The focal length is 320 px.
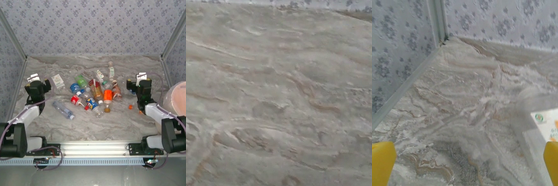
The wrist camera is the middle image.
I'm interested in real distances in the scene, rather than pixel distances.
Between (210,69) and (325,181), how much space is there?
16.6 cm

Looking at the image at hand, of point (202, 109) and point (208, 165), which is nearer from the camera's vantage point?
point (208, 165)

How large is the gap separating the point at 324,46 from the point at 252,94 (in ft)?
0.40

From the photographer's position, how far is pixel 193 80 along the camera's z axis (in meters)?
0.33

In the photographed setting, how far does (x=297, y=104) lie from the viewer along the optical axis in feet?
1.06

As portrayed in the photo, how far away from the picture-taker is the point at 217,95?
1.040 ft

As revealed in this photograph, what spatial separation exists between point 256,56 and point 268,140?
11.6 cm

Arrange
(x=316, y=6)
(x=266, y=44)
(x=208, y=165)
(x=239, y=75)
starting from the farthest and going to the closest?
1. (x=316, y=6)
2. (x=266, y=44)
3. (x=239, y=75)
4. (x=208, y=165)

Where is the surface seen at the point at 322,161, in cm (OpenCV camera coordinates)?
(3.7, 5.9, 27.9)

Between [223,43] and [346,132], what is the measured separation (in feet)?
0.57

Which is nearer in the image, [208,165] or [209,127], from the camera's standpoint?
[208,165]

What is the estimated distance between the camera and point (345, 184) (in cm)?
26.7

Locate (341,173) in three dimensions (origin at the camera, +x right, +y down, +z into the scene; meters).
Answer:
(0.052, 0.068, 0.274)

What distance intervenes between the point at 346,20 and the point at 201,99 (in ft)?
0.78

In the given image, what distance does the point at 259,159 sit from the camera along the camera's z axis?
0.27 meters

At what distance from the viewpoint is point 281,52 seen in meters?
0.38

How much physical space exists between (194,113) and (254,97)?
0.06 m

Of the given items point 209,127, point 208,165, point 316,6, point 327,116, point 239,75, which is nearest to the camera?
point 208,165

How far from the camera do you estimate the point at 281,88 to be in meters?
0.34

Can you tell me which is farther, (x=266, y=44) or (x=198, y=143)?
(x=266, y=44)

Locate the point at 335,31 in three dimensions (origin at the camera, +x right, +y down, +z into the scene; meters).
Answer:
(0.073, -0.080, 0.420)

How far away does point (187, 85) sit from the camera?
321mm

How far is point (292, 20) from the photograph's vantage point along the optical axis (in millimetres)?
425
